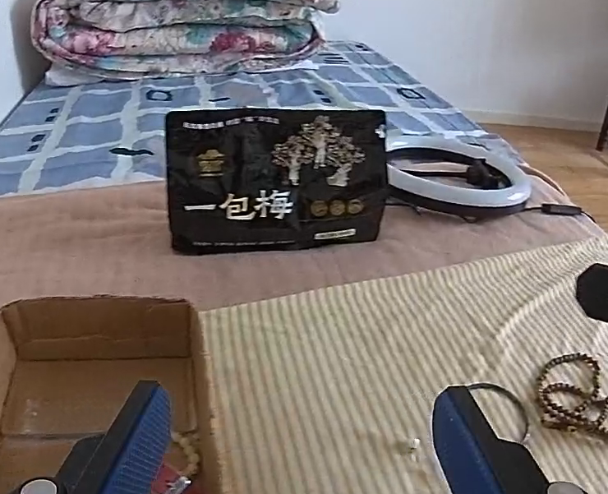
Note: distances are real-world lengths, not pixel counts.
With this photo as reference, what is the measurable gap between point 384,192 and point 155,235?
0.849ft

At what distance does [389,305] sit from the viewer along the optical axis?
1.577 ft

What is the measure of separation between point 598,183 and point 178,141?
165.7 centimetres

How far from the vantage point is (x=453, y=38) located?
1774 mm

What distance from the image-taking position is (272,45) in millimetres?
1191

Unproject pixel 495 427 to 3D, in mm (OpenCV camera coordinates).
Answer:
(151, 141, 362)

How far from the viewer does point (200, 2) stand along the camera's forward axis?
108.5 cm

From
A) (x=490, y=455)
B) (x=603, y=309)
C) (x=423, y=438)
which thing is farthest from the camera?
(x=423, y=438)

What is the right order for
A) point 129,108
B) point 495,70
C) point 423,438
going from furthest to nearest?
point 495,70 → point 129,108 → point 423,438

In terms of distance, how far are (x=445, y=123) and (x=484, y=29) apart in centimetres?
105.3

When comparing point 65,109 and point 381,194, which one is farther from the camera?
point 65,109

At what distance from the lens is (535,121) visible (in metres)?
2.057

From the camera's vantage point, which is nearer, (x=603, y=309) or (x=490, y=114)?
(x=603, y=309)

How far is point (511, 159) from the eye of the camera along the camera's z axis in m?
0.869

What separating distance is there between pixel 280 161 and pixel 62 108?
70.5 centimetres

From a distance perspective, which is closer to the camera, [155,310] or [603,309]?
[603,309]

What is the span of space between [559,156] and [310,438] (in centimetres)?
183.2

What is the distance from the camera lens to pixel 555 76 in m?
1.942

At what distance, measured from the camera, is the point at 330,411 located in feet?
1.219

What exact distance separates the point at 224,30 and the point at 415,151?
2.091 ft

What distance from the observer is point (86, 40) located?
103.5 centimetres

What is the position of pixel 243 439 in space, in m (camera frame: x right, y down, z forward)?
(-0.043, 0.138, 0.345)

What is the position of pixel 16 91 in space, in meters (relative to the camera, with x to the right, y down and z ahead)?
(-0.675, -0.371, 1.016)
